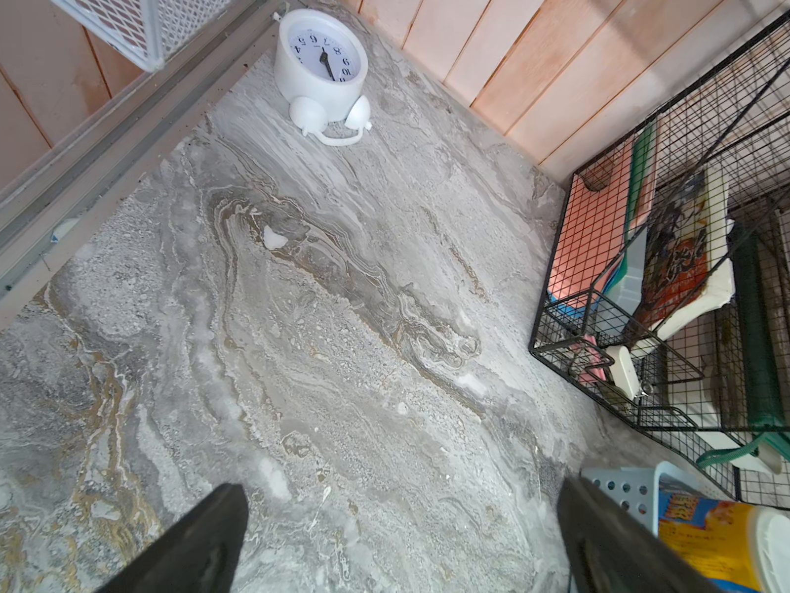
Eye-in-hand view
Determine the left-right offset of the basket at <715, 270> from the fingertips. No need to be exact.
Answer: Right 32 cm.
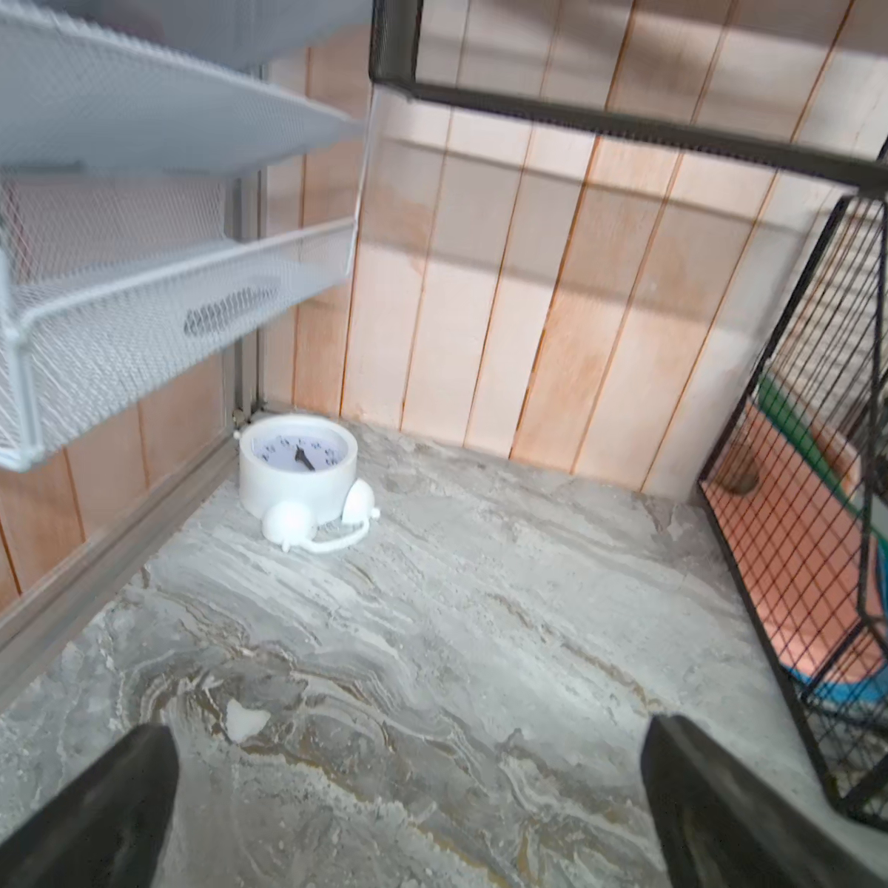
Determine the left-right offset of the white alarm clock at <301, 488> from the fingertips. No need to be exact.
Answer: Left 7 cm.
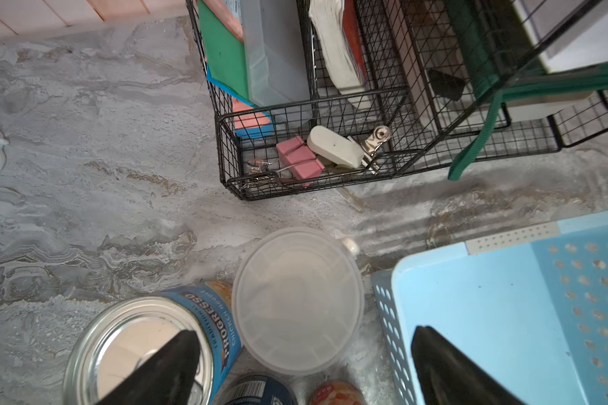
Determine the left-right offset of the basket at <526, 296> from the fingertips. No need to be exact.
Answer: Right 24 cm.
